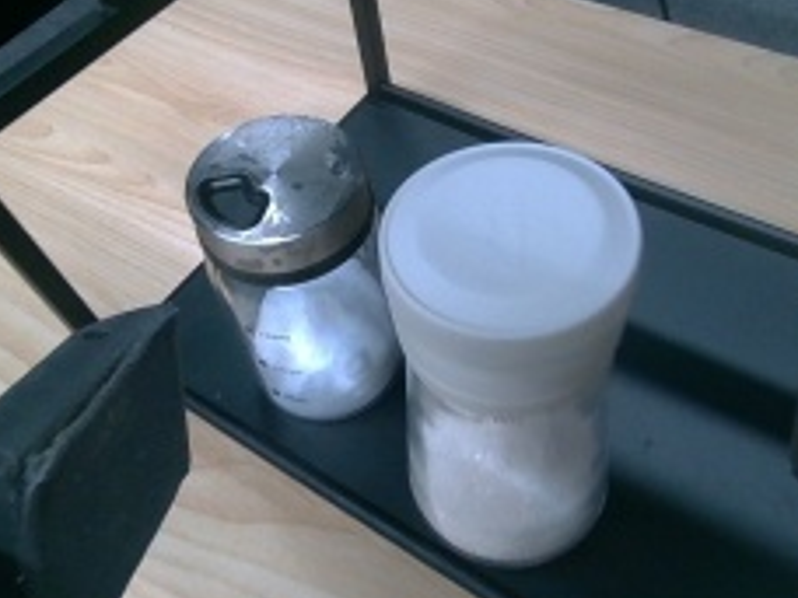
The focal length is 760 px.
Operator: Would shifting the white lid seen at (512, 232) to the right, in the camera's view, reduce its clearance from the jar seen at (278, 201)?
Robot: no
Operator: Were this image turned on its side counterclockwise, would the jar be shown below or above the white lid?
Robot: below
